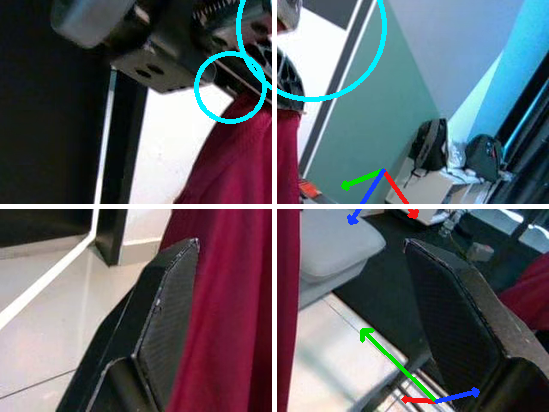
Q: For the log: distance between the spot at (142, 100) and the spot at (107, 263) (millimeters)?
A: 558
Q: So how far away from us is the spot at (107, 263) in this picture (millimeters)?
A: 1167
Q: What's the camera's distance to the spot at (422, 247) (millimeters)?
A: 100
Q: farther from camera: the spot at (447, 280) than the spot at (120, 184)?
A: No
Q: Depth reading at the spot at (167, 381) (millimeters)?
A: 80
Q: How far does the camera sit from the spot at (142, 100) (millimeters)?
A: 974
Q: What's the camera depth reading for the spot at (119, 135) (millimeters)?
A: 1024
